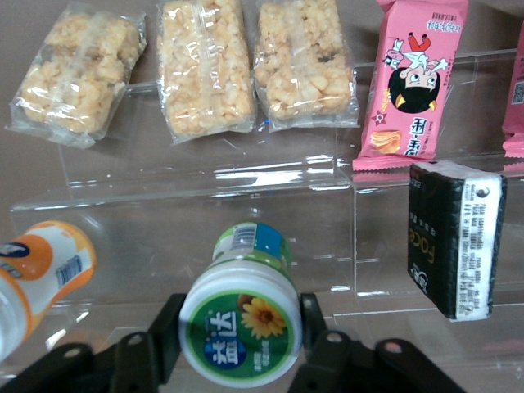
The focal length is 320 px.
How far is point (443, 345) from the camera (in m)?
0.267
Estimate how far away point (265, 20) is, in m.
0.237
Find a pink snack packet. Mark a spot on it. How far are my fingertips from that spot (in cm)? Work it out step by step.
Where the fingertips would meet: at (245, 305), depth ~ 15.5 cm
Pink snack packet: at (421, 30), depth ~ 19.9 cm
Ahead = object depth - fingertip depth = 19.9 - 15.5 = 4.4 cm
Right of the fingertips ~ 10.9 cm
Down from the fingertips ~ -16.0 cm
Distance = sqrt(ahead**2 + right**2 + down**2) = sqrt(4.4**2 + 10.9**2 + (-16.0)**2) = 19.9 cm
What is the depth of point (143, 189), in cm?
28.9
